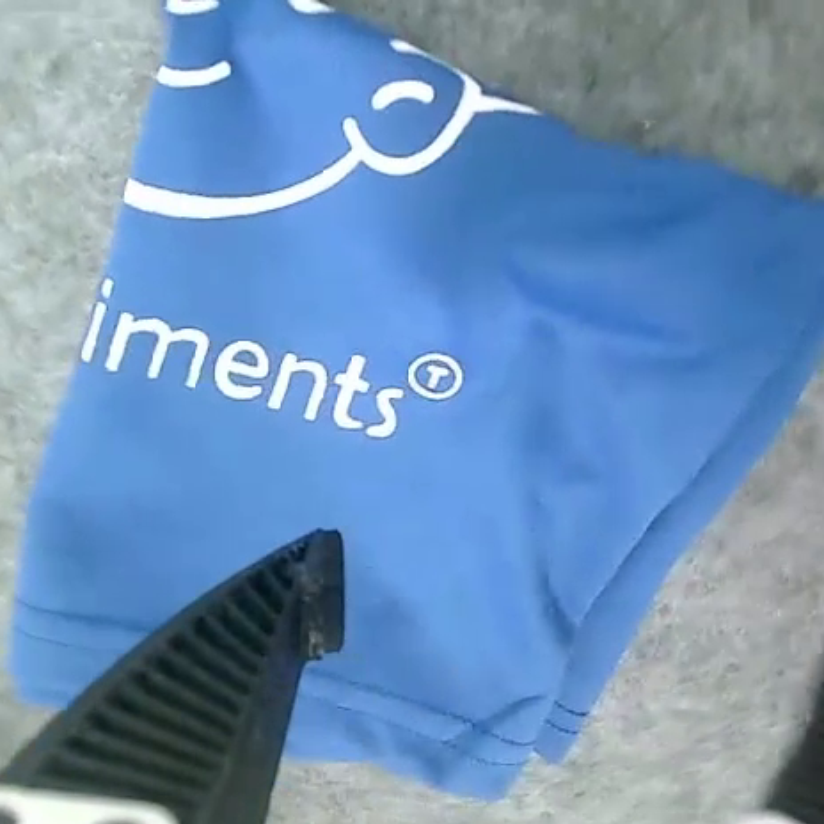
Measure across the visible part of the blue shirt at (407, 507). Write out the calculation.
Actual span: about 18.3 cm
Edge pixels: (340, 759), (516, 104)
Span in pixels = sqrt((516 - 340)^2 + (759 - 104)^2) = 678 px
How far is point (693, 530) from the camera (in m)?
0.202
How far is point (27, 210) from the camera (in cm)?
19.3
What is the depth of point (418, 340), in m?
0.182
